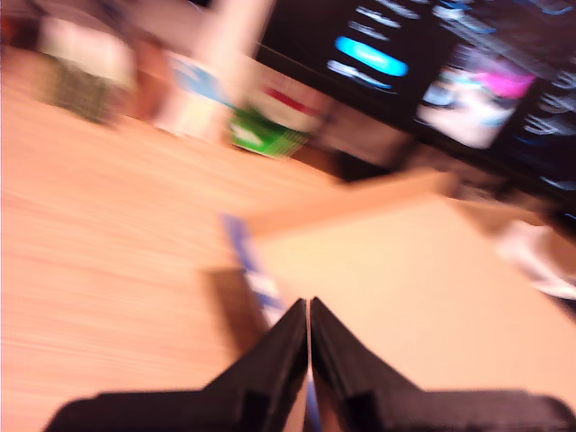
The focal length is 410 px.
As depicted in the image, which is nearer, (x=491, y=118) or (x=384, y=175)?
(x=491, y=118)

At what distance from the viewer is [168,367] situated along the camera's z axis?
24.1 centimetres

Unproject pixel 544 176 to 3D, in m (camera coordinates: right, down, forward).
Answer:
(0.326, -0.063, 0.544)

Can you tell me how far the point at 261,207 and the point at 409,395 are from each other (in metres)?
0.387

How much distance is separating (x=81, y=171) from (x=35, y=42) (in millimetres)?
268

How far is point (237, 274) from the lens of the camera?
1.094 feet

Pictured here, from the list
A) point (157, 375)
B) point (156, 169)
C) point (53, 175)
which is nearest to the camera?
point (157, 375)

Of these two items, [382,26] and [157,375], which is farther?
[382,26]

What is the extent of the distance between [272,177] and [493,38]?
0.967ft

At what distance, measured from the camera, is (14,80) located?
1.386 ft

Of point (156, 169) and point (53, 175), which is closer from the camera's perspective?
point (53, 175)

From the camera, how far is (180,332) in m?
0.264

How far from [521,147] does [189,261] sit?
440mm

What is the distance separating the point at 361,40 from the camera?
457mm

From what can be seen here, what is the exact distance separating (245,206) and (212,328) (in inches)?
6.69

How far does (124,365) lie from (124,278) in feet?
0.223

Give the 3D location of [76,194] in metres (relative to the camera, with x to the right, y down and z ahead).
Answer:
(-0.176, -0.023, 0.324)

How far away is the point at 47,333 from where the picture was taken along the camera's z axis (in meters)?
0.225

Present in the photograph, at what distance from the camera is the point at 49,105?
411mm

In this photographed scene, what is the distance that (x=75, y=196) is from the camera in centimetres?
32.3

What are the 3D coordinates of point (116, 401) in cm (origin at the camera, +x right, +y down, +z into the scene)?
(-2.5, 2.5, 5.7)

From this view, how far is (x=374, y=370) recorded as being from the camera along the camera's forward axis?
0.086m

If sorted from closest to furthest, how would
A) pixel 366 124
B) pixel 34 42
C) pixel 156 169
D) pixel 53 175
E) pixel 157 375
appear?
1. pixel 157 375
2. pixel 53 175
3. pixel 156 169
4. pixel 34 42
5. pixel 366 124
